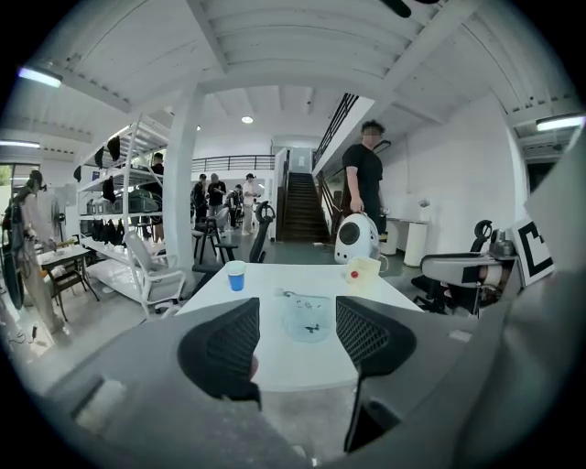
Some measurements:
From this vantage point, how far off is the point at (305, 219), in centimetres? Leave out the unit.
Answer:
402.9
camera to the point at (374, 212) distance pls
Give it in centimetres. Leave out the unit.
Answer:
120.3
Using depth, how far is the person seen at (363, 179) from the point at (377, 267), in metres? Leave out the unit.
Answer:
0.984
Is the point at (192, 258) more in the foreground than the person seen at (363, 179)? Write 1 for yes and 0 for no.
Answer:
0
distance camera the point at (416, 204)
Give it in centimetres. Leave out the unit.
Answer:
210.4
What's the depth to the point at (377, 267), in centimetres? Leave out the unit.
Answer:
53.4
